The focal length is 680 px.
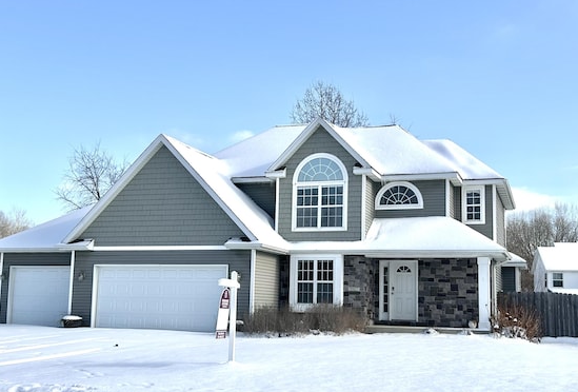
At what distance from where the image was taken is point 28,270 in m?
22.5

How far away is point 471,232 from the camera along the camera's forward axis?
69.5 feet

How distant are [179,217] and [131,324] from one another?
11.5 ft

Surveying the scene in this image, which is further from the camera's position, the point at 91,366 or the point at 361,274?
the point at 361,274

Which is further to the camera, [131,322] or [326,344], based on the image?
[131,322]

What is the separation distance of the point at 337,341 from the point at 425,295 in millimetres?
6569

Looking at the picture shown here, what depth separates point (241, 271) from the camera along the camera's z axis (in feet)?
63.7

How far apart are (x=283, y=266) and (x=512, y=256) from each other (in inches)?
378

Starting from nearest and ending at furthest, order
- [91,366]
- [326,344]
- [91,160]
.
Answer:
1. [91,366]
2. [326,344]
3. [91,160]

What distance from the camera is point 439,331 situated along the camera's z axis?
780 inches

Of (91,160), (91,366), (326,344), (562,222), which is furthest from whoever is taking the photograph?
(562,222)

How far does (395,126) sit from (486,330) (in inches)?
371

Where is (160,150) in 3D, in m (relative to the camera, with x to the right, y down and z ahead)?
(-3.93, -1.40, 20.79)

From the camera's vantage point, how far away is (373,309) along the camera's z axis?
22.2 m

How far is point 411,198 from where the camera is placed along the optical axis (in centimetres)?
2294

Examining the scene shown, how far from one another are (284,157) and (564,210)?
179 ft

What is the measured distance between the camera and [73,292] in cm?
2092

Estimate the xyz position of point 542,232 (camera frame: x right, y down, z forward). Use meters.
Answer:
(24.48, 3.51, 65.67)

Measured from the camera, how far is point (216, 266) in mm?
19722

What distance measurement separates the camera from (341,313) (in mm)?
19199

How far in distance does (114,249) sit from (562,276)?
34.8 metres

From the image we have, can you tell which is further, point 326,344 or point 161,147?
point 161,147

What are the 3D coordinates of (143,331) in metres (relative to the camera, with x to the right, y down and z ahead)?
(-4.10, 3.82, 19.13)
